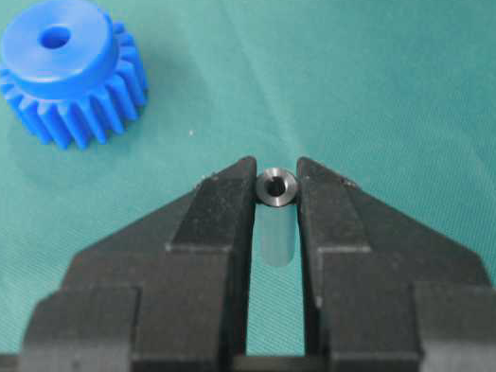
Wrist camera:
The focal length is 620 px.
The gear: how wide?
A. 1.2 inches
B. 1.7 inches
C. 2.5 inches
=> C
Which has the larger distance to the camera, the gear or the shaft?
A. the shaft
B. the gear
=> B
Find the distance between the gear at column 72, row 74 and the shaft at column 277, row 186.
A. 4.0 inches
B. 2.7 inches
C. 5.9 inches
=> C
